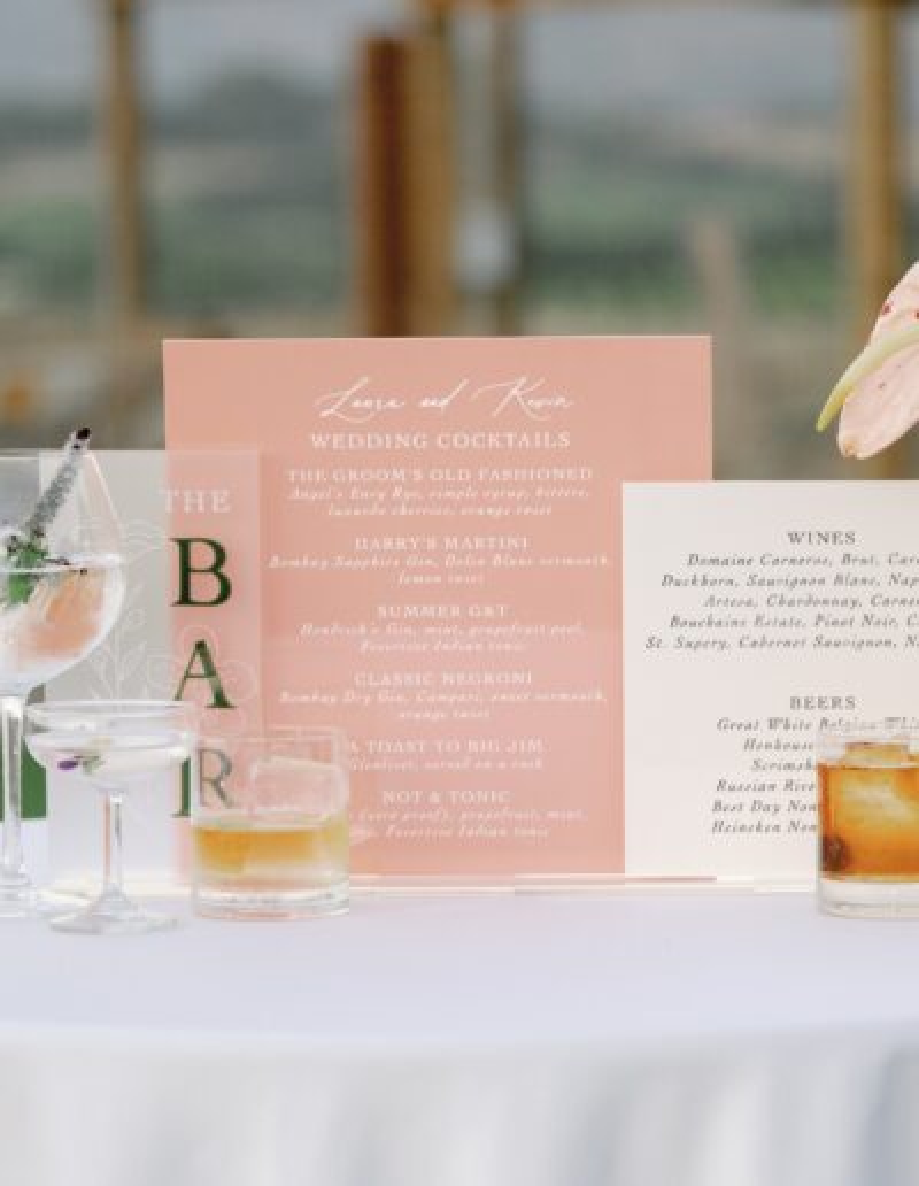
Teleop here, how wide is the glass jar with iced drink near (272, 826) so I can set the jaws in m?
Roughly 0.09m.

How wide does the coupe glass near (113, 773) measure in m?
Roughly 0.08m.

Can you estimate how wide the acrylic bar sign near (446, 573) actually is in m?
Roughly 0.31m.

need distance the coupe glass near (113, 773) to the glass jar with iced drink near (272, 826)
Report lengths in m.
Roughly 0.09m.

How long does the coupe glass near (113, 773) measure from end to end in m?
Roughly 0.12m.

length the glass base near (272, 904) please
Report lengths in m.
Roughly 0.08m.

